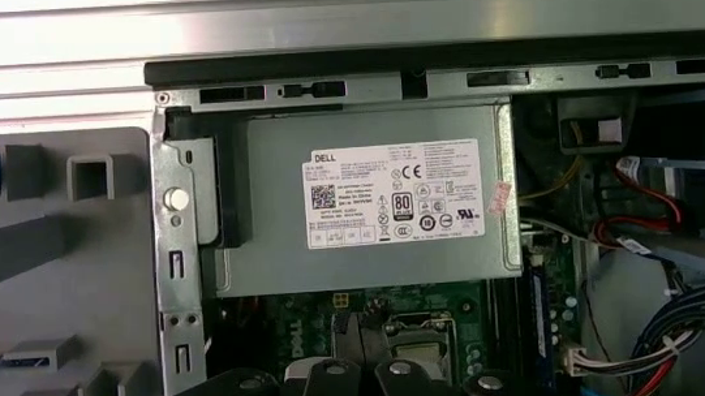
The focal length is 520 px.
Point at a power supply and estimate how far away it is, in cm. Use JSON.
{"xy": [366, 192], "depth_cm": 22.3}
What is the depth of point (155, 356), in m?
0.369
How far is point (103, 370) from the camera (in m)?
0.357
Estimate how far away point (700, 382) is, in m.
0.378
